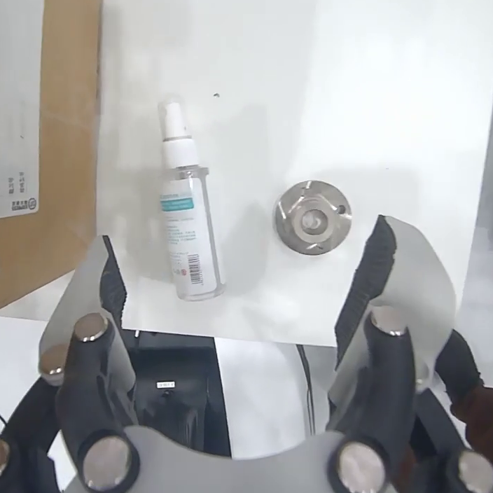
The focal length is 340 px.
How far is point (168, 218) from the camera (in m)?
0.239
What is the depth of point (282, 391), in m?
0.726
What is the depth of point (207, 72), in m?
0.244
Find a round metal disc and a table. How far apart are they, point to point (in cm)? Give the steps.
Round metal disc: at (312, 218), depth ≈ 24.0 cm
Table: at (331, 20), depth ≈ 22.3 cm
Gap in the image plane ≈ 13.5 cm
Depth gap = 24.0 − 22.3 = 1.7 cm
Distance = √(gap in the image plane² + depth gap²) = √(13.5² + 1.7²) = 13.6 cm
